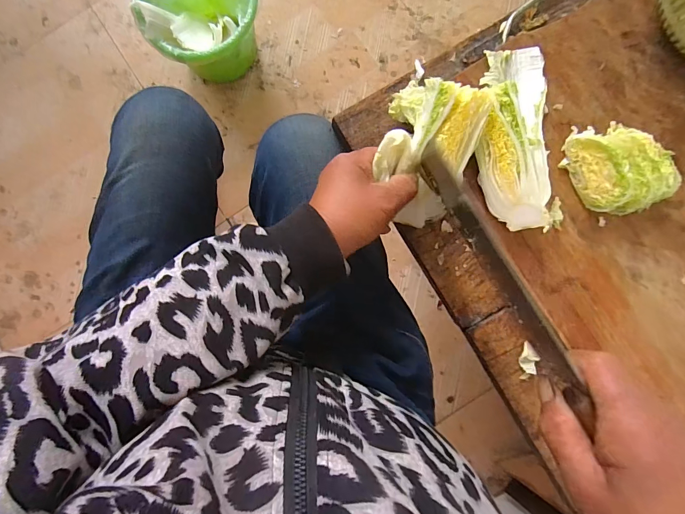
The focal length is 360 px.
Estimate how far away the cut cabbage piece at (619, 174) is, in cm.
31.4
